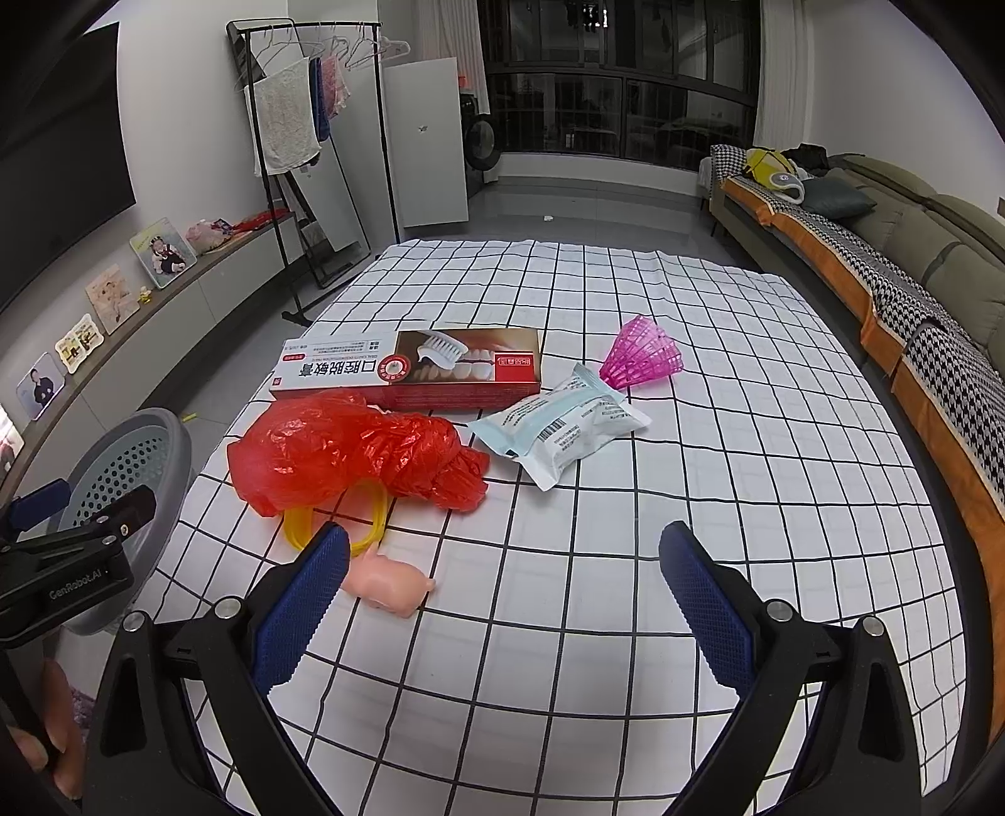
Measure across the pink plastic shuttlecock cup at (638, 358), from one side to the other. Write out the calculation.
Actual span ≈ 5.1 cm
Opposite edges: (628, 322), (645, 382)
Span in pixels = √((645 - 628)² + (382 - 322)²) = 62 px
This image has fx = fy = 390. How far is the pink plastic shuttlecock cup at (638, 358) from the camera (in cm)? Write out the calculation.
Distance = focal length × actual span / span in pixels = 390 × 5.1 / 62 = 32.1 cm
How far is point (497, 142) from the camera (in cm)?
253.4
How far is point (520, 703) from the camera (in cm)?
15.7
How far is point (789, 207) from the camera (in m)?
1.033
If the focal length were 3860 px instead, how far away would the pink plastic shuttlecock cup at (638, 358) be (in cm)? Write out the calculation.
Distance = focal length × actual span / span in pixels = 3860 × 5.1 / 62 = 317.5 cm
